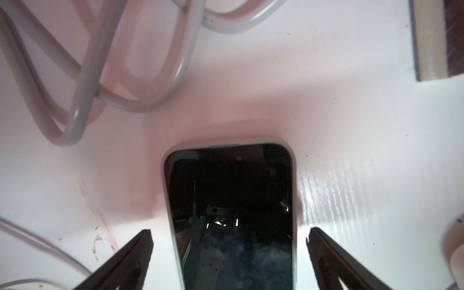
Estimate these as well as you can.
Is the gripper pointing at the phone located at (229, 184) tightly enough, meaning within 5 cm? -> Yes
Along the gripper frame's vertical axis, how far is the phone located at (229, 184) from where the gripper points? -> Up 2.8 cm
